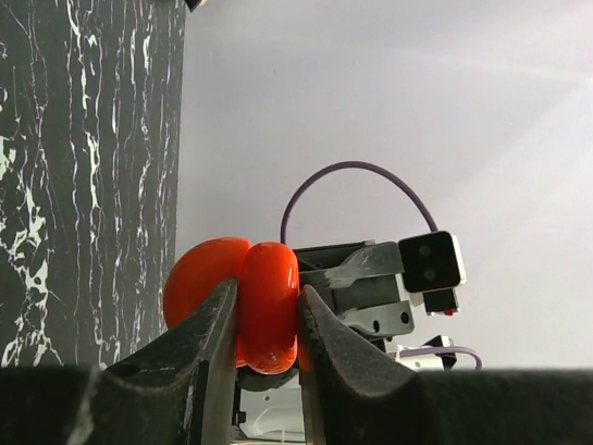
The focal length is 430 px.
(1) what is distance between the surface at (391, 1) and the surface at (2, 104)
a. 12.7 in
b. 18.7 in
c. 8.7 in
d. 27.4 in
Solution: d. 27.4 in
(2) Which is nearest the camera out of the surface at (445, 266) and the surface at (351, 176)?
a. the surface at (351, 176)
b. the surface at (445, 266)
Solution: b. the surface at (445, 266)
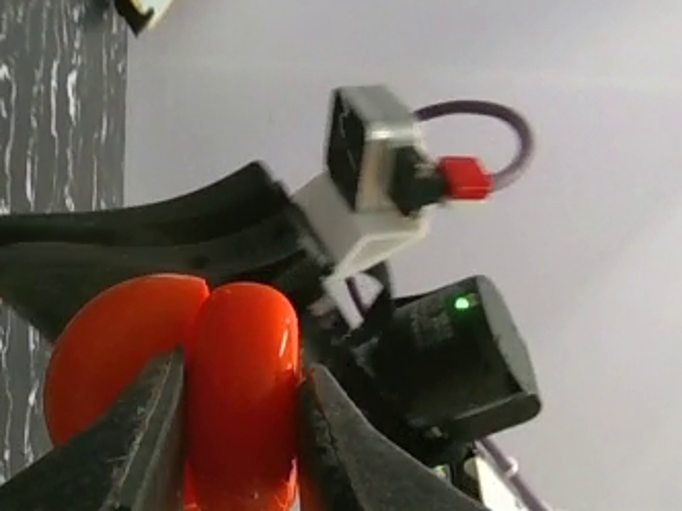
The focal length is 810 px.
(3) what is distance between the surface at (565, 310) and the surface at (241, 337)
a. 32.2 in
b. 153.8 in
c. 70.4 in
d. 336.3 in
Solution: a. 32.2 in
(4) Which is nearest the camera out of the surface at (231, 251) and the surface at (555, 156)?
a. the surface at (231, 251)
b. the surface at (555, 156)
Solution: a. the surface at (231, 251)
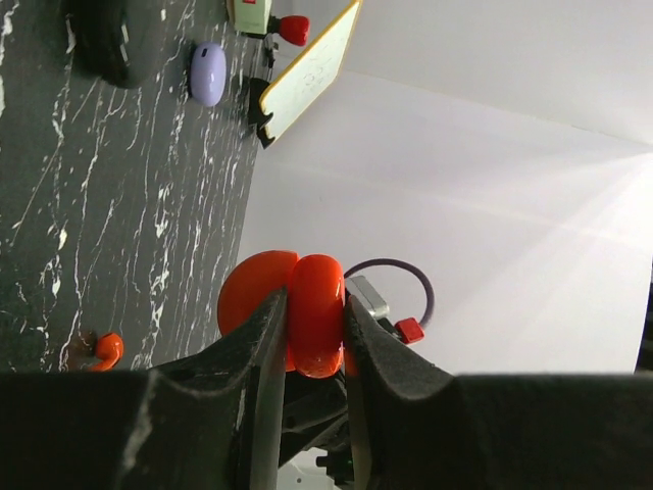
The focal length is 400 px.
(5) what is distance between the surface at (570, 104) and the surface at (142, 80)
a. 38.3 in
b. 68.6 in
c. 11.9 in
d. 21.4 in
Solution: a. 38.3 in
(6) Which is nearest the camera out of the surface at (486, 166) and the surface at (540, 47)?
a. the surface at (540, 47)
b. the surface at (486, 166)
Solution: a. the surface at (540, 47)
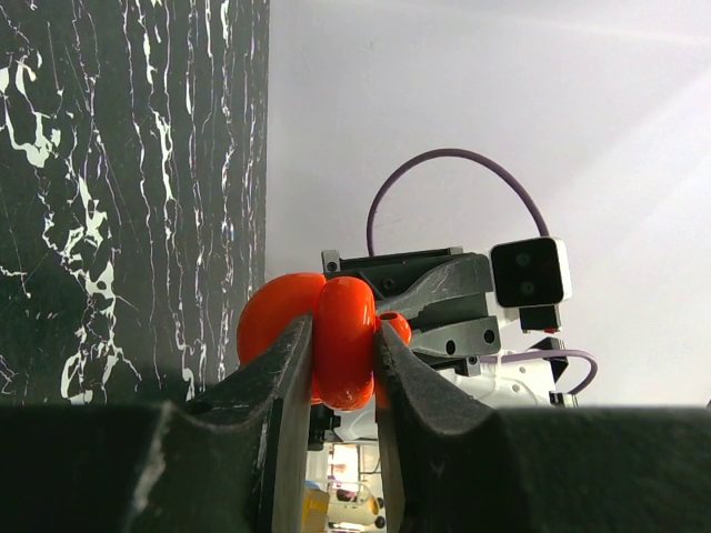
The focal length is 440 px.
(7) what is distance between the surface at (459, 101) and the surface at (507, 249)
a. 19.7 in
b. 4.5 in
c. 2.2 in
d. 9.4 in
Solution: a. 19.7 in
(8) Which is nearest the camera out of the surface at (381, 153) and the surface at (172, 353)?
a. the surface at (172, 353)
b. the surface at (381, 153)
Solution: a. the surface at (172, 353)
